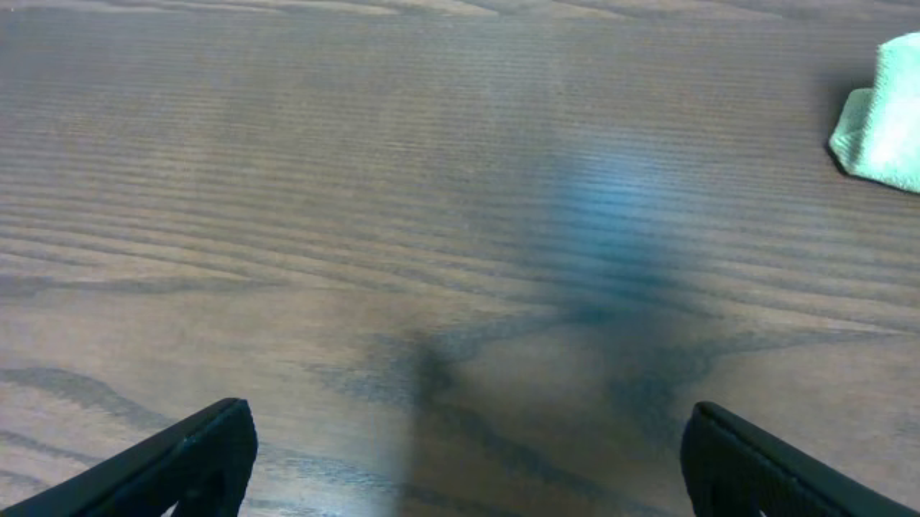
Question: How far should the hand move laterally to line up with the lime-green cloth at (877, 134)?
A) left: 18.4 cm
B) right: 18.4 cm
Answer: B

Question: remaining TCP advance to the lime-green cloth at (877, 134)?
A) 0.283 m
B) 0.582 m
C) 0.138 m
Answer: C

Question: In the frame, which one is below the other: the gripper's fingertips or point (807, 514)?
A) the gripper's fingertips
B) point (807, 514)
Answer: B

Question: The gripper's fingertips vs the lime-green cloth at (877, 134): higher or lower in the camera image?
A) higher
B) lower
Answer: B

